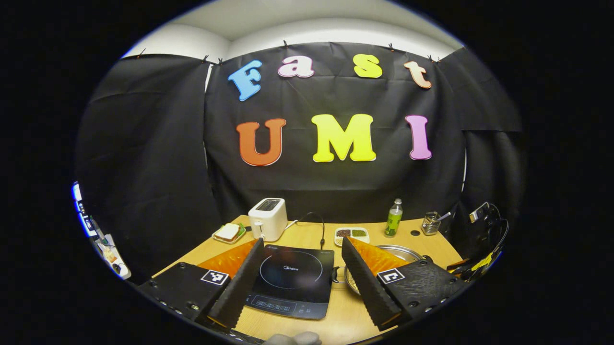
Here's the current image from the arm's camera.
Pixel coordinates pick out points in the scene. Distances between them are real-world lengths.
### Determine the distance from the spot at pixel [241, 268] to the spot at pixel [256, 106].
0.918 m

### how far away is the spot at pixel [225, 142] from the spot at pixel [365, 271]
0.982 m

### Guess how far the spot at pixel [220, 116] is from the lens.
0.818 m

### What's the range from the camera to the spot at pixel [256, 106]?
0.783 m

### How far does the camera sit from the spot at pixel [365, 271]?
0.079 m

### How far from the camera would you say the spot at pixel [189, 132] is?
0.704 m

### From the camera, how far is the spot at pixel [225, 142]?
0.838 m

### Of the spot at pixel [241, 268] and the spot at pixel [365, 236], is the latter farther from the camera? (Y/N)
Y

